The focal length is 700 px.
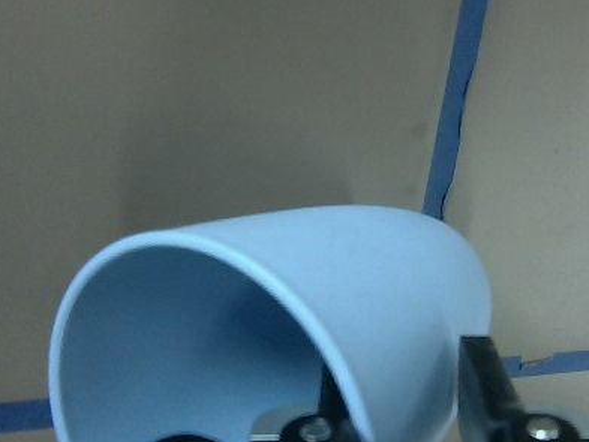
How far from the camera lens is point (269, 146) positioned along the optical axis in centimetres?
21.4

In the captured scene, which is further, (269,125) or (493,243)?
(493,243)

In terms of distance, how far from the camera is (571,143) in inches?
9.88

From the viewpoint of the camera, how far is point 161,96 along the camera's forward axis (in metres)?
0.199

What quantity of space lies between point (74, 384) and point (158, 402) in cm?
2.4

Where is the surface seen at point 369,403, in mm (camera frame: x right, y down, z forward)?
(13, 33, 125)

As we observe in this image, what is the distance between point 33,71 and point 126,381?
83 mm

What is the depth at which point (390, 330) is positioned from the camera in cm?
14.2

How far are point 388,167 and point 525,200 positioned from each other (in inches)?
2.34

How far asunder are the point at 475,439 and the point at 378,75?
4.85 inches

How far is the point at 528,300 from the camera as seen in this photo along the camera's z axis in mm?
269

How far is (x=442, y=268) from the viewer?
0.615 feet

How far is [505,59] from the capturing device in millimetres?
231

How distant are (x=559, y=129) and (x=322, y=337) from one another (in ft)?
0.525

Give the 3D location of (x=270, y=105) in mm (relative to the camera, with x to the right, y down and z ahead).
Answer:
(-7, -34, 210)

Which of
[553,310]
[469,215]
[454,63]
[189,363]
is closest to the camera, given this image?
[189,363]

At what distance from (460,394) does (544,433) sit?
0.039 m

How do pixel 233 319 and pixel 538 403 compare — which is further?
pixel 538 403

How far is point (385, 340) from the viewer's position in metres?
0.138

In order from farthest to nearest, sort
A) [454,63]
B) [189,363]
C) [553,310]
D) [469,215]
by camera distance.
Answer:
[553,310] → [469,215] → [454,63] → [189,363]

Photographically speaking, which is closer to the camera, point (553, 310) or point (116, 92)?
point (116, 92)

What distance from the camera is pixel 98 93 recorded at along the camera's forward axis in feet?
0.635

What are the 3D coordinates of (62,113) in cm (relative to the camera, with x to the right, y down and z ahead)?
(-6.1, -2.9, 19.2)
